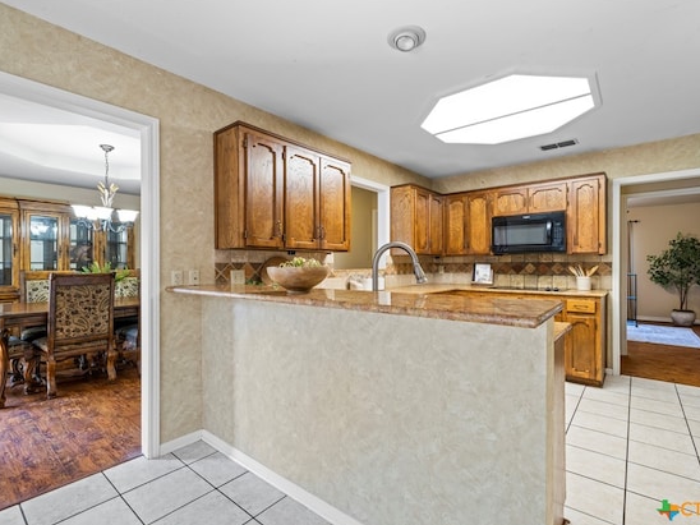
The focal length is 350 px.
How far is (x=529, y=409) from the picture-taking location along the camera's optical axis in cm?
112

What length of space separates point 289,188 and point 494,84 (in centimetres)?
165

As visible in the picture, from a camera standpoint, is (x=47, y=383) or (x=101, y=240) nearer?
(x=47, y=383)

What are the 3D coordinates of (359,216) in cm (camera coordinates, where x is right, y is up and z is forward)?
(14, 66, 501)

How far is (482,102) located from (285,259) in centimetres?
204

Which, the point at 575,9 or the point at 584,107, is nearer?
the point at 575,9

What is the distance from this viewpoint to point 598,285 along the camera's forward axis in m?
3.95

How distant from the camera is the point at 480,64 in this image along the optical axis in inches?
85.8

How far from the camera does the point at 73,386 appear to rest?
351 centimetres

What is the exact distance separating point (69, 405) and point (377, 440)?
2997 mm

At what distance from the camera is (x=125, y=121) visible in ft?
7.04

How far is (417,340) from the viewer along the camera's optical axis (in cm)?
137

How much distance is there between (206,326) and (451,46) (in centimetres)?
234

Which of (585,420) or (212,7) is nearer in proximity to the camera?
(212,7)

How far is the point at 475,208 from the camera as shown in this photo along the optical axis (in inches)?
177

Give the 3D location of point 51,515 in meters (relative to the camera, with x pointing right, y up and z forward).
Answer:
(-1.46, -1.24, 1.73)

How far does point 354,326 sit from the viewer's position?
1574 mm

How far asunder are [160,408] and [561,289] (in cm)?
422

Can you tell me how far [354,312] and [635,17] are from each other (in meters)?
2.05

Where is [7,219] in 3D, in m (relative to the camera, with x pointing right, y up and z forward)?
(-4.59, 0.58, 4.78)

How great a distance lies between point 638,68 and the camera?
220 centimetres

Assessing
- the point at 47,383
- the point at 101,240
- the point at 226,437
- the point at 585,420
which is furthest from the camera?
the point at 101,240

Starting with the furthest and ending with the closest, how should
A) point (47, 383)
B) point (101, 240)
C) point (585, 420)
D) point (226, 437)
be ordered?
point (101, 240) > point (47, 383) > point (585, 420) > point (226, 437)
